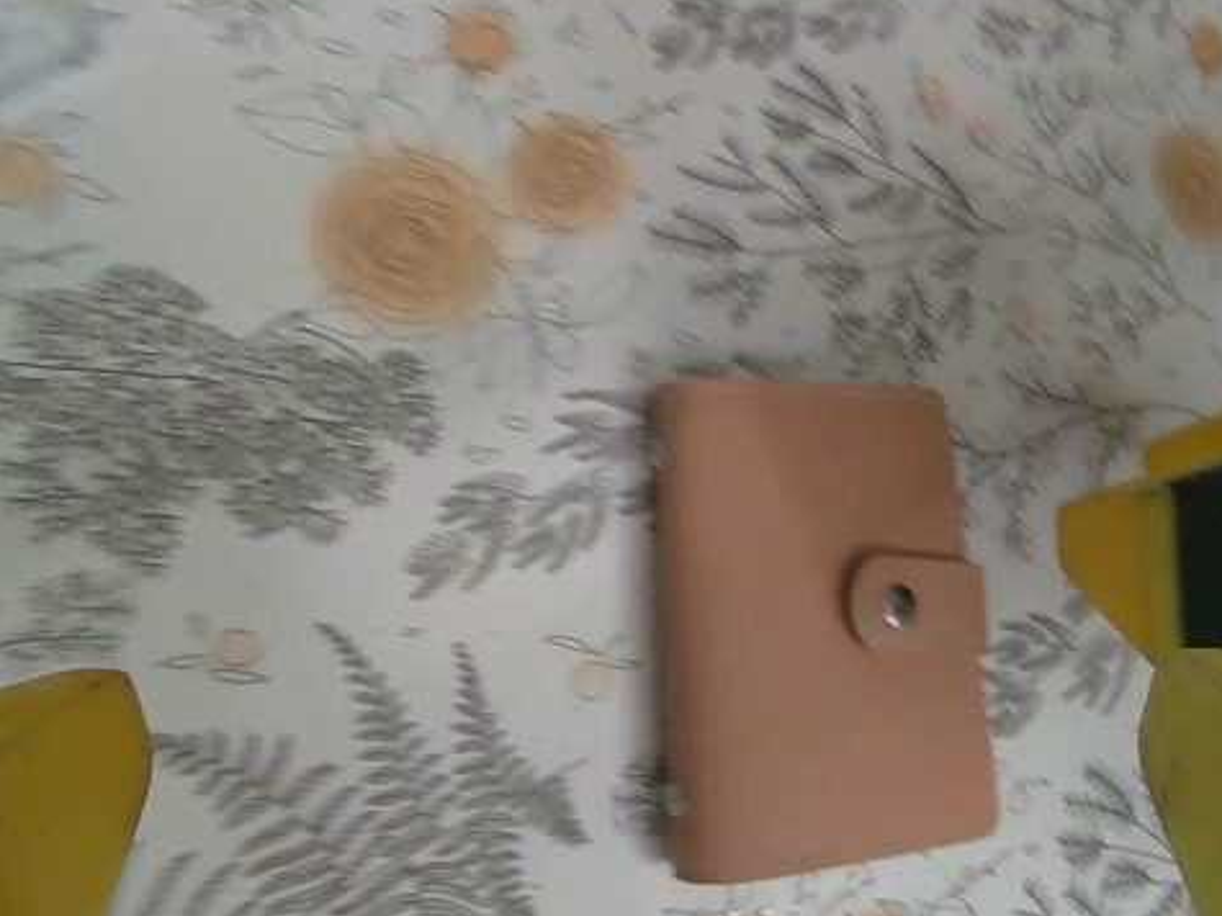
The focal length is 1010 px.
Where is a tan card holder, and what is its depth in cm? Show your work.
Position in the image: (824, 605)
Opposite edges: (808, 384), (836, 862)
Apparent size = √((836 - 808)² + (862 - 384)²) = 479 px
True size ≈ 10.3 cm
Distance = focal length · true size / apparent size = 1010 · 10.3 / 479 = 21.7 cm
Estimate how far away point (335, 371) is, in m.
0.21
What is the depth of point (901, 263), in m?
0.27
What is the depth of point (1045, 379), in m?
0.28
